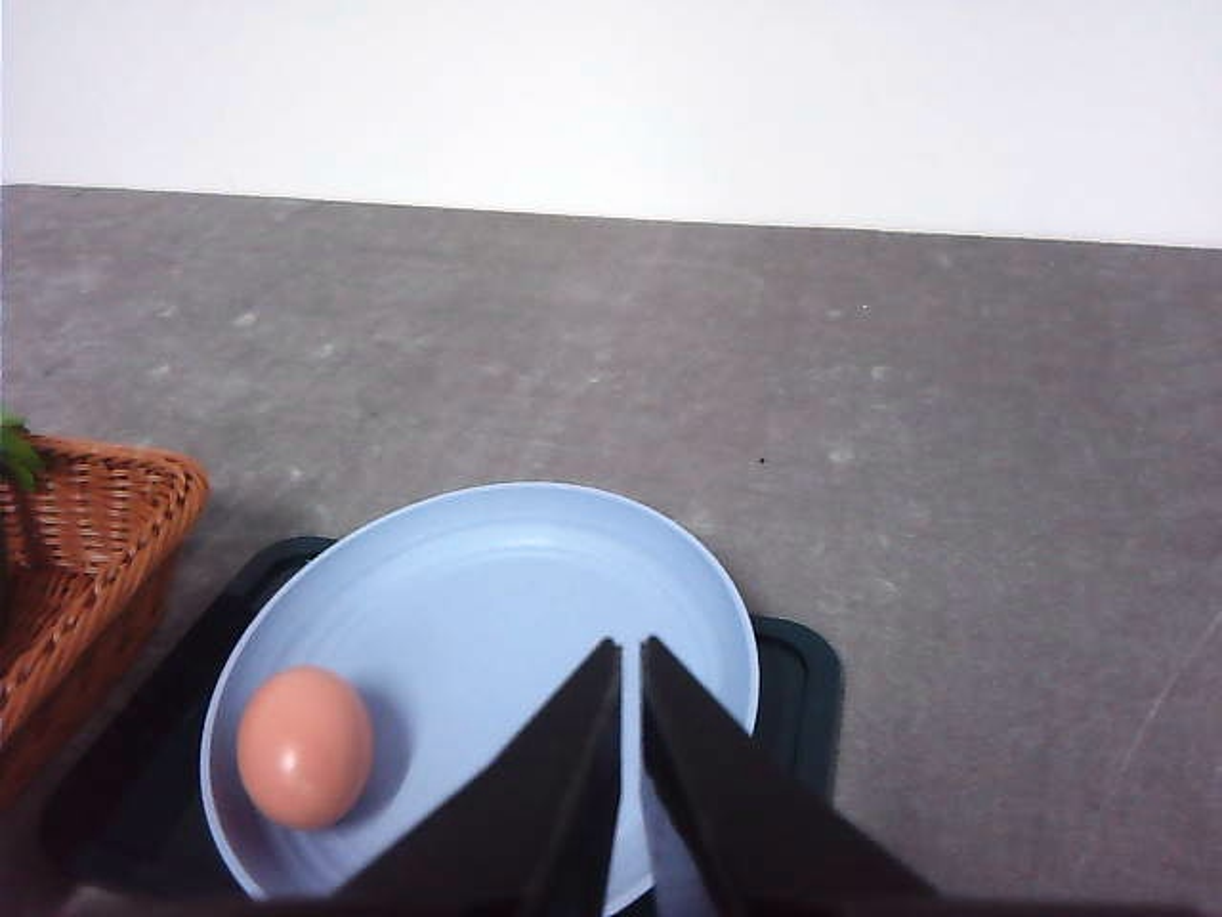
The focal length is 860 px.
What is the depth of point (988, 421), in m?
0.47
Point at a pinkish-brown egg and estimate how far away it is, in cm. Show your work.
Pixel: (302, 730)
Edges: (304, 665), (304, 828)
Span in pixels = 828 - 665 = 163 px
Actual span ≈ 5.4 cm
Depth = focal length × actual span / span in pixels = 860 × 5.4 / 163 = 28.5 cm
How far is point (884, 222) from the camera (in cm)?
65.2
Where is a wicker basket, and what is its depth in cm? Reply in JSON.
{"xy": [96, 539], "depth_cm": 39.9}
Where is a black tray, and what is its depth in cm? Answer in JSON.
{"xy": [125, 826], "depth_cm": 30.6}
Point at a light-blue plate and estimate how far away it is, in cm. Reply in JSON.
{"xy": [461, 606], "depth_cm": 36.7}
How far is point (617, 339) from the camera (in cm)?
55.4
